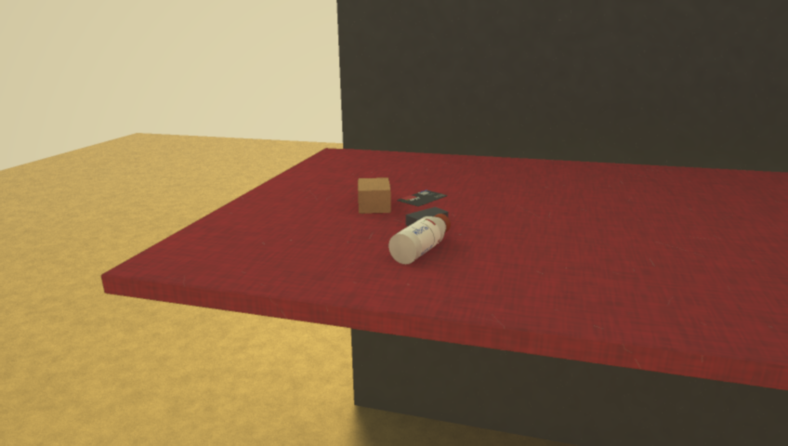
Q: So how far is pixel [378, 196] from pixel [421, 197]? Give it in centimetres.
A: 11.7
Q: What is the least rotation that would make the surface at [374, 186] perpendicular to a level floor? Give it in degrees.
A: 89
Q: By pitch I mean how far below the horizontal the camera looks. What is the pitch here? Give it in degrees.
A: 20
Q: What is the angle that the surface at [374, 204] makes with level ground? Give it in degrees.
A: 90
